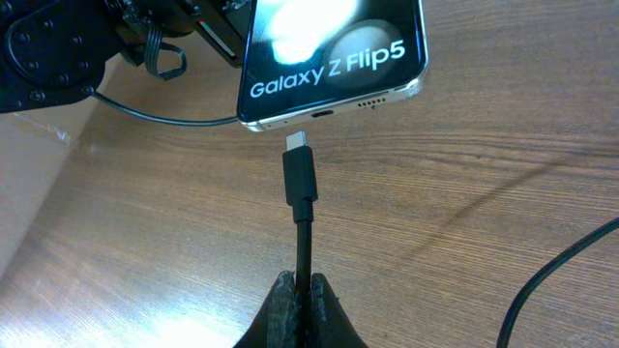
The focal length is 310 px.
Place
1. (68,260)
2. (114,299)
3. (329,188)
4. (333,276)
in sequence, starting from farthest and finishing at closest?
(68,260), (114,299), (329,188), (333,276)

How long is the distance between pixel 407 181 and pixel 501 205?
0.271 feet

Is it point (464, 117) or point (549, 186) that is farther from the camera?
point (464, 117)

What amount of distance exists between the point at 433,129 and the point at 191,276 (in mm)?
333

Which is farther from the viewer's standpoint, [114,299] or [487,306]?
[114,299]

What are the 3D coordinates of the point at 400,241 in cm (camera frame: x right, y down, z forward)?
(8.7, 6.3, 29.2)

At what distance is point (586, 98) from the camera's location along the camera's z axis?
0.267m

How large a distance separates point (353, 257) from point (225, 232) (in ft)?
0.567

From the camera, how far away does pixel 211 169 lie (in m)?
0.457

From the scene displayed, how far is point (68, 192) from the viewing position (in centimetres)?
63.8

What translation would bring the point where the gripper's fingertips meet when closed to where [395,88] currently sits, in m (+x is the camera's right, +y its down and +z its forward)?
(0.028, -0.061, 0.003)

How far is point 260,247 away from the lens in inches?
14.26

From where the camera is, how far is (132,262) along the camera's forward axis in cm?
45.7

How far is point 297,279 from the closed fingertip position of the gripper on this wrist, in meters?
0.008

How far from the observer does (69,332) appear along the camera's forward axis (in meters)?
0.462

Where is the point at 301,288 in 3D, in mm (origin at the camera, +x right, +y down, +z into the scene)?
(-2, 32, 86)

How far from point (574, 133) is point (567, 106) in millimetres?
27

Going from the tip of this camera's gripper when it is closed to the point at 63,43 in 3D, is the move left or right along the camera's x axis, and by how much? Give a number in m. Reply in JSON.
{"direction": "left", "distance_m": 0.138}

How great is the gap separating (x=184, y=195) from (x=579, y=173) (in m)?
0.453

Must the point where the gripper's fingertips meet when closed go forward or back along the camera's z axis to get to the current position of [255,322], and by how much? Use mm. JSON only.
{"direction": "back", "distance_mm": 31}

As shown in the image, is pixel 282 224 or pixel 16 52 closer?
pixel 16 52

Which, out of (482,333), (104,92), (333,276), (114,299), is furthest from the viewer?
(104,92)

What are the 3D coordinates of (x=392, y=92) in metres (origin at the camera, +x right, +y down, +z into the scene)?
(0.027, -0.025, 0.099)

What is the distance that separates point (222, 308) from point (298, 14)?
328mm

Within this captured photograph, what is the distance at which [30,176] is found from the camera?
65.2 cm

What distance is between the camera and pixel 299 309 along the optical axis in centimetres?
7.6

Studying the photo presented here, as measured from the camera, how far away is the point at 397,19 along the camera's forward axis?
4.11 inches
